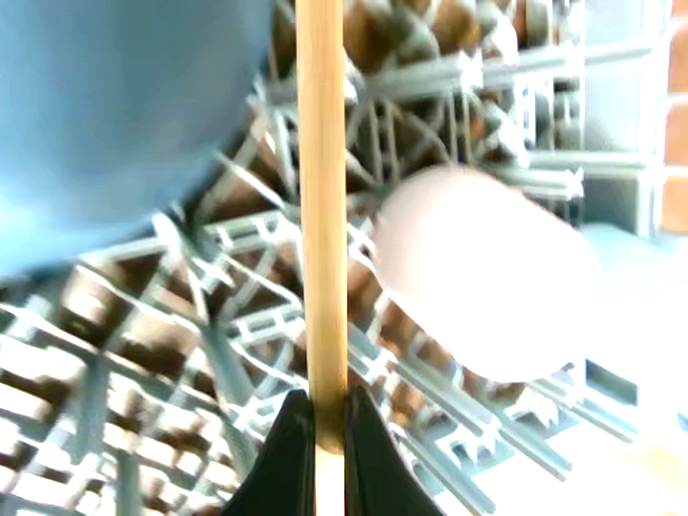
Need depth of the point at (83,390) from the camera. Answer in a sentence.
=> From the look of it, the point at (83,390) is 7.5 inches from the camera.
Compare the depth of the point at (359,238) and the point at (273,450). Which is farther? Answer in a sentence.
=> When the point at (359,238) and the point at (273,450) are compared by camera distance, the farther is the point at (359,238).
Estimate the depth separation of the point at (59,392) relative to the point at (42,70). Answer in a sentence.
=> The range offset of the point at (59,392) beyond the point at (42,70) is 4.2 inches.
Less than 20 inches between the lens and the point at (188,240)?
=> yes
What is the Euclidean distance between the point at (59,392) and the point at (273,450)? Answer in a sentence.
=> Measured point to point, the point at (59,392) and the point at (273,450) are 8.0 inches apart.
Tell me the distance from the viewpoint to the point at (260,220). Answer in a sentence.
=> The distance from the camera to the point at (260,220) is 9.0 inches.
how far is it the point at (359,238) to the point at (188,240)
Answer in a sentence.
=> The Euclidean distance from the point at (359,238) to the point at (188,240) measures 3.4 inches.
